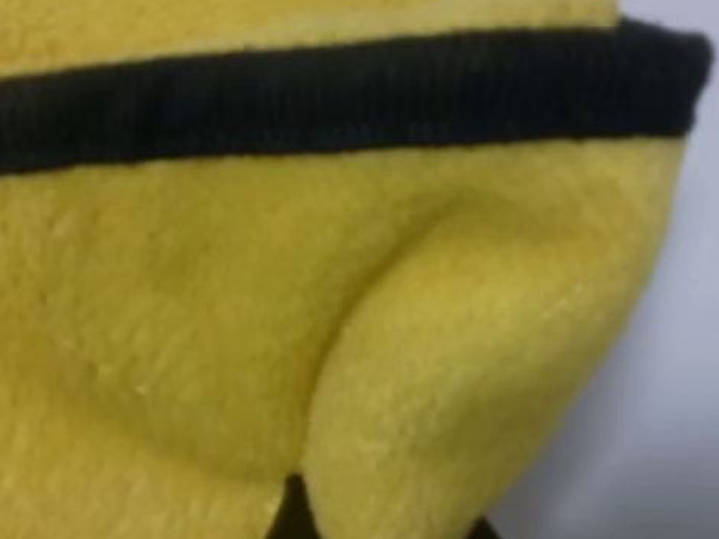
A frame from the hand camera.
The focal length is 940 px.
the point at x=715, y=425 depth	15cm.
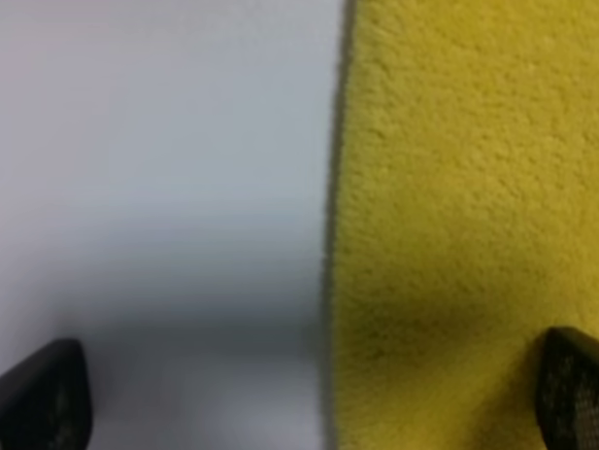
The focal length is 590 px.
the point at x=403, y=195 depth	11cm.
